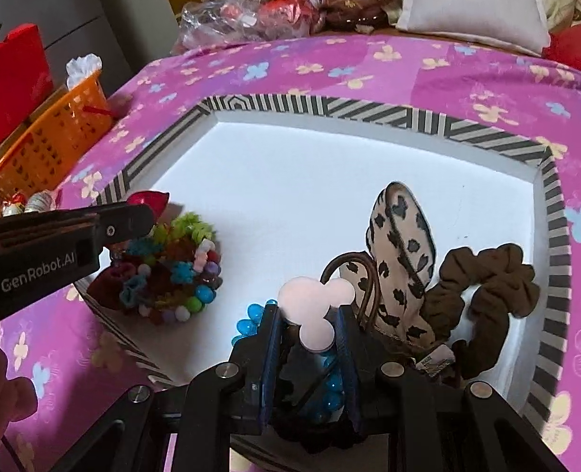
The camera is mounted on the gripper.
**Say how much deeper the surface at (x=158, y=27) sits than the surface at (x=331, y=191). No need to be exact. Write numbers in words.**
ninety centimetres

**Of the two, the surface at (x=141, y=142) and the surface at (x=376, y=395), which is closest to the camera?**
the surface at (x=376, y=395)

**Given 5 centimetres, is the surface at (x=349, y=464) nearer the camera than that? Yes or no?**
no

**Who's farther from the camera here, the surface at (x=336, y=312) or the surface at (x=535, y=133)?**
the surface at (x=535, y=133)

**How far is it from the surface at (x=141, y=142) over to the surface at (x=158, y=27)? No need to be exact. Write numbers in words.**
one hundred twenty-seven centimetres

